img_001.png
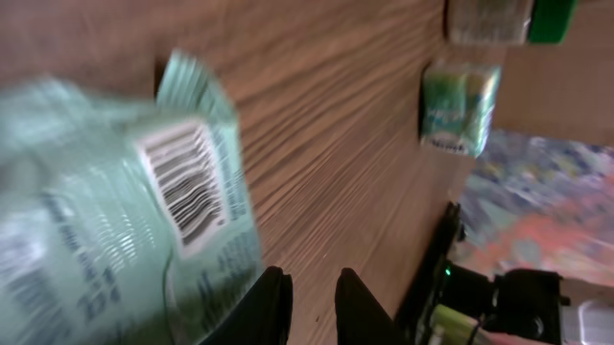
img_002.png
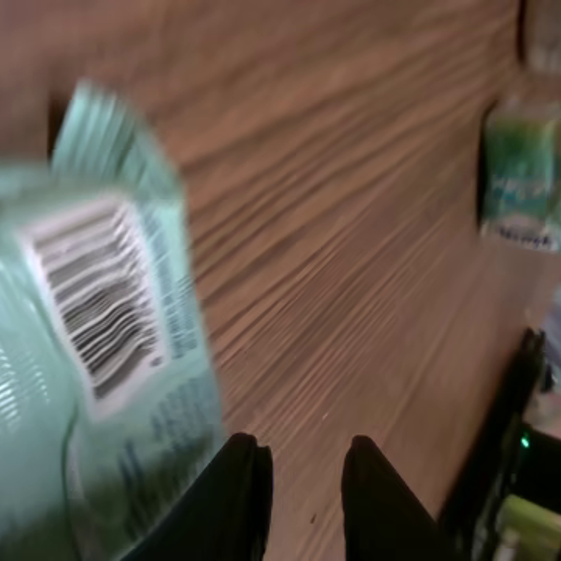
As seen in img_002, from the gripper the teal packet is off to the right.
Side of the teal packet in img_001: right.
